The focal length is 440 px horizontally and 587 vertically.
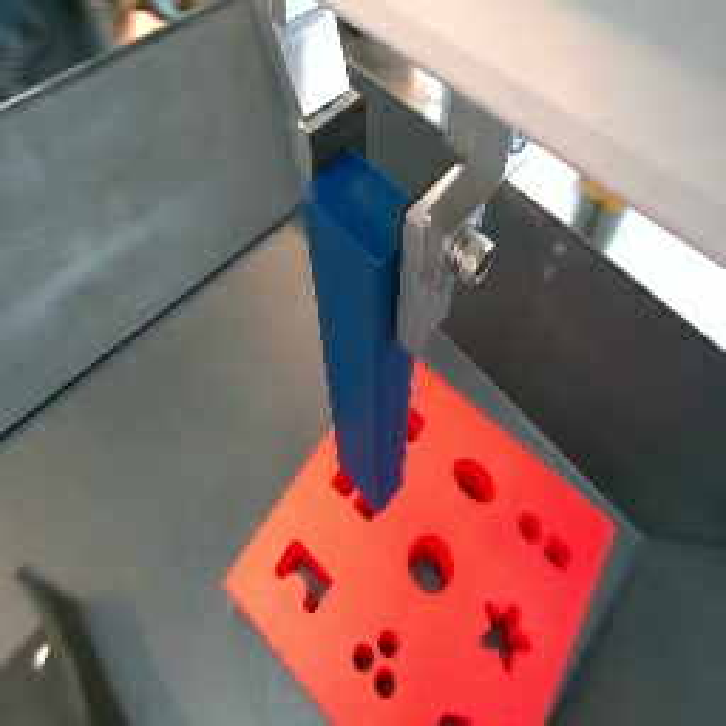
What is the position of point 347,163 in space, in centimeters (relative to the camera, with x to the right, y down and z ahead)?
(-0.2, -4.5, 13.3)

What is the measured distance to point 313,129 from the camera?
4.98 inches

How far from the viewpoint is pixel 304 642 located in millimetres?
330

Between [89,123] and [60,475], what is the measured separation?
0.288m

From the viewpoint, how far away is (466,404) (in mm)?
418

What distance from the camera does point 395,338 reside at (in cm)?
14.9

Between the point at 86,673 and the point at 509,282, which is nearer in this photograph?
the point at 86,673

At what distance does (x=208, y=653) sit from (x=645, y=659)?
1.154 feet

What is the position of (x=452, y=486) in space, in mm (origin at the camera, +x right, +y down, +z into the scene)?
(84, 80, 383)

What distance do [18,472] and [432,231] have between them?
0.499 meters

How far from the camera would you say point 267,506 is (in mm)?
428

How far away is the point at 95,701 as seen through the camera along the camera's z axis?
320 mm

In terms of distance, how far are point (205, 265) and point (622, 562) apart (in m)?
0.508

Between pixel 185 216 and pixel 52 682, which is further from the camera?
pixel 185 216

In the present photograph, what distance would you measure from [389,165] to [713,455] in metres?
0.376

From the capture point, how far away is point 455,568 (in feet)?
1.156

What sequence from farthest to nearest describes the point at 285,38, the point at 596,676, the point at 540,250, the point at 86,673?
the point at 540,250 > the point at 596,676 > the point at 86,673 > the point at 285,38

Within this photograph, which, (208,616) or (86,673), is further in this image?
(208,616)

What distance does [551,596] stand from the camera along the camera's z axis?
0.343 m

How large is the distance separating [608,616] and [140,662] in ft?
1.321

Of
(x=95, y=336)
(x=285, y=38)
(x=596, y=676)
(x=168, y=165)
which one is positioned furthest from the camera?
(x=168, y=165)

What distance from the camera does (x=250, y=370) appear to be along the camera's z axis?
49.3cm

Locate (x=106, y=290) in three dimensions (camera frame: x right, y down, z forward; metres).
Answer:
(-0.281, -0.061, 0.496)
